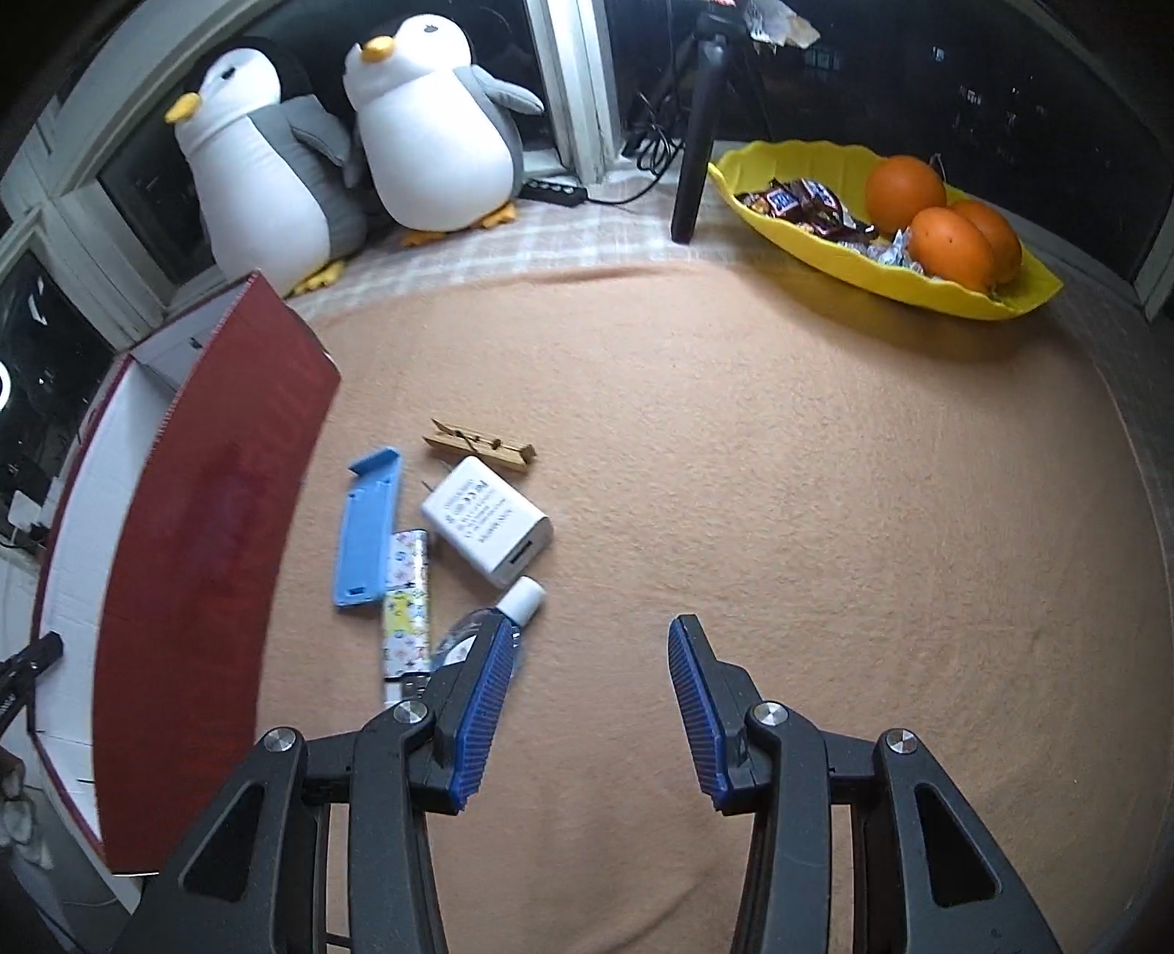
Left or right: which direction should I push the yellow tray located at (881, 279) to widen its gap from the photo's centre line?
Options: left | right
right
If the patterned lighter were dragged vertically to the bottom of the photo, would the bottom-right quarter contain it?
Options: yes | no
no
